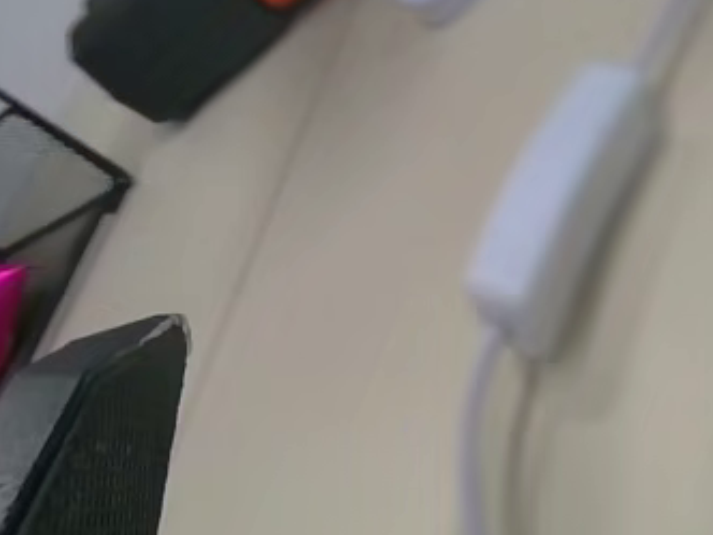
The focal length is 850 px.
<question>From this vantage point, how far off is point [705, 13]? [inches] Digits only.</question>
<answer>7.6</answer>
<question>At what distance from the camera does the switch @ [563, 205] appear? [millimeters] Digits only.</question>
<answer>162</answer>
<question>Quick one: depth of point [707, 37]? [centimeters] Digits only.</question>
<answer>18.8</answer>
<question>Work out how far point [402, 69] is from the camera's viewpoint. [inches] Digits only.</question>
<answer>12.0</answer>
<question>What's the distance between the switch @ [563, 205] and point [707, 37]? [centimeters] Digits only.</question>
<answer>6.2</answer>
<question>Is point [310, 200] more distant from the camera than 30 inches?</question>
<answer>No.</answer>
